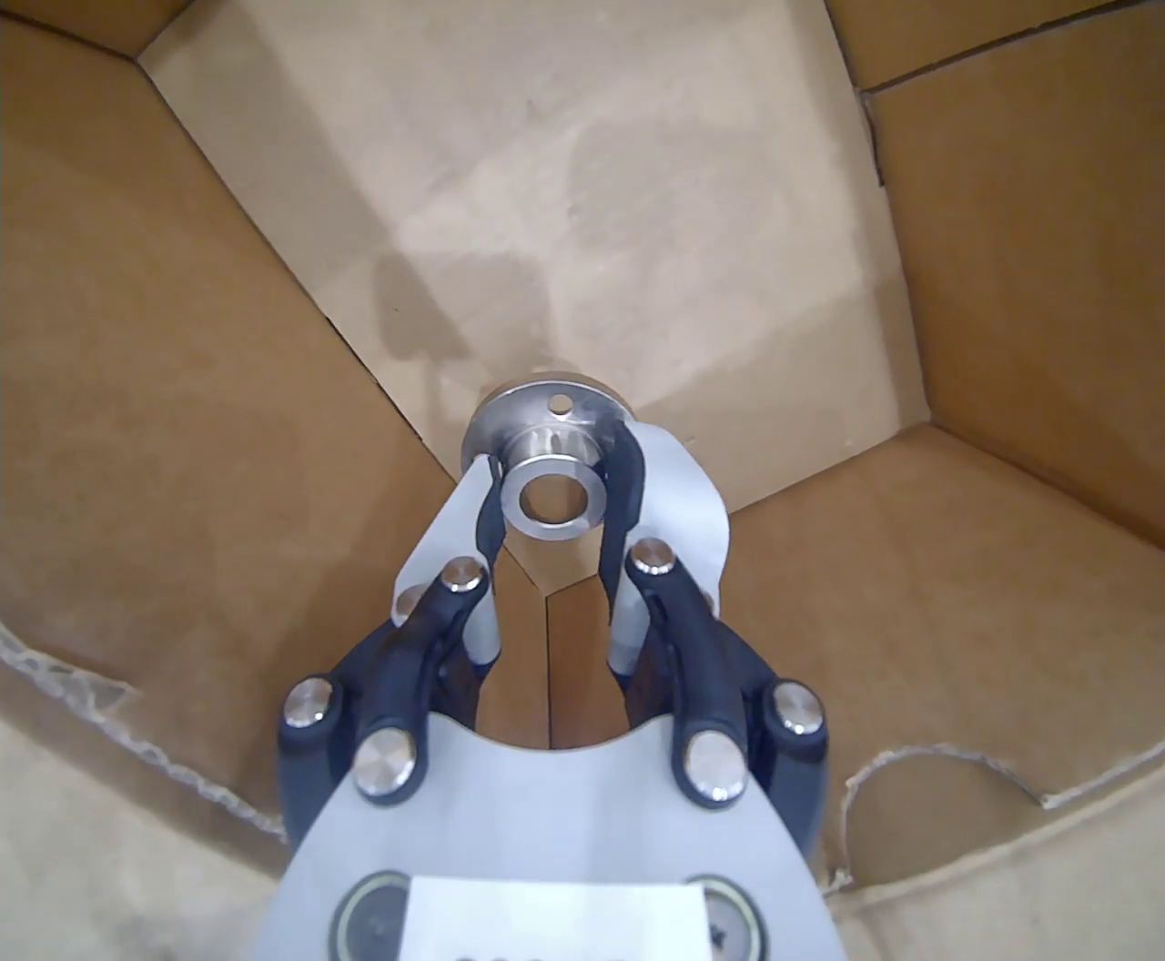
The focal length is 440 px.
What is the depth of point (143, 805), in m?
0.064
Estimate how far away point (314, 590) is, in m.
0.112
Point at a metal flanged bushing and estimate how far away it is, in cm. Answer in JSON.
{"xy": [548, 429], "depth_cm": 13.0}
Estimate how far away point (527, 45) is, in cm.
13.8
